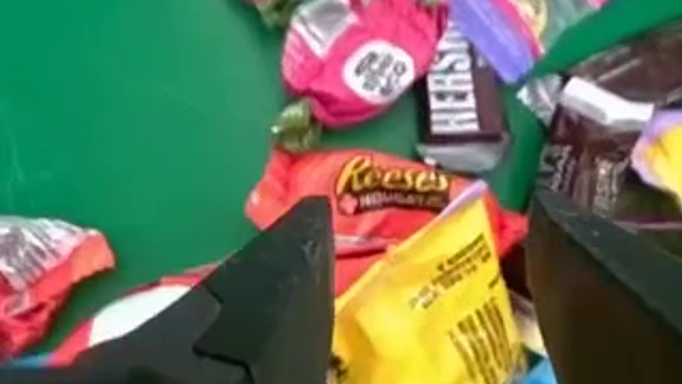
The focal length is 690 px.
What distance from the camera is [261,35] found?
209 mm

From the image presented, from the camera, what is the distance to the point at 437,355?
0.159 metres

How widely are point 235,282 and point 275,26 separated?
14.4 centimetres

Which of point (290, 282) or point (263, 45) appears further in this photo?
point (263, 45)

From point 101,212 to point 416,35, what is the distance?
10.2cm

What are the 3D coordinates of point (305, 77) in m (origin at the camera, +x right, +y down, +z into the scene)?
(-0.010, -0.032, 0.189)

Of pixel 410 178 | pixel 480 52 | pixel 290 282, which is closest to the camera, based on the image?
pixel 290 282

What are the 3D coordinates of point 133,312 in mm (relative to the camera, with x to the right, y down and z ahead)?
(-45, 26, 154)

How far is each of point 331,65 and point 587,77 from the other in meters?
0.077

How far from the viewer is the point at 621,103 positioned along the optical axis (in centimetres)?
18.5

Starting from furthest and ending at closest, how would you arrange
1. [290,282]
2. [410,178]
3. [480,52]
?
[480,52], [410,178], [290,282]

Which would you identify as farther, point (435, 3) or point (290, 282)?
point (435, 3)

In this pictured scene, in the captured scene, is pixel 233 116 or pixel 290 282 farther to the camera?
pixel 233 116

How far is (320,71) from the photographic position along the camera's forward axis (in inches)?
7.46

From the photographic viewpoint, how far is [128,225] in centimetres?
19.4

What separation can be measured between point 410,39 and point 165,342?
0.147 m

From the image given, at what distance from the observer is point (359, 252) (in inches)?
7.05

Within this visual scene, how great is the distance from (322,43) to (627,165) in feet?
0.296

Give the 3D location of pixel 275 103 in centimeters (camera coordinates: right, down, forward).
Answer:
(-1.9, -2.7, 20.5)

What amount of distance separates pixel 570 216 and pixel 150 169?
135 millimetres

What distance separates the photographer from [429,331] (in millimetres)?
158

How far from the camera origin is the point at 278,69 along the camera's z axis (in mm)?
207

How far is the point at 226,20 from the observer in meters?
0.209
